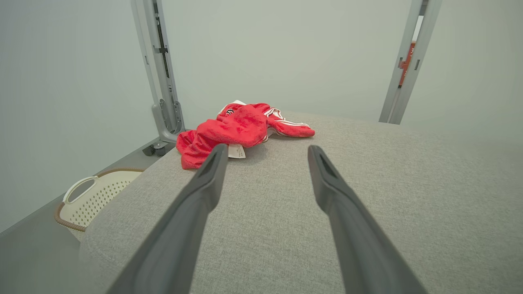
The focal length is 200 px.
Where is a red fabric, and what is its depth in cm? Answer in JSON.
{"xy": [244, 125], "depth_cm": 35.6}
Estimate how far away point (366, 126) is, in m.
0.473
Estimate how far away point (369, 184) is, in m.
0.292
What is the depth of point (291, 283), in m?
0.196
